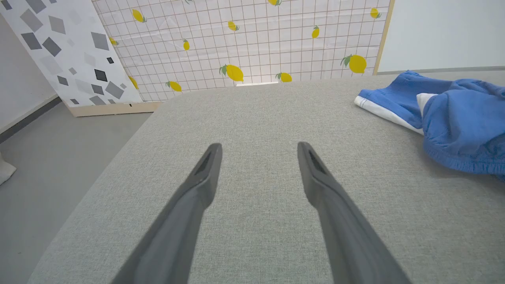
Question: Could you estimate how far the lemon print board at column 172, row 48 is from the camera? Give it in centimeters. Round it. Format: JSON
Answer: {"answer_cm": 91}

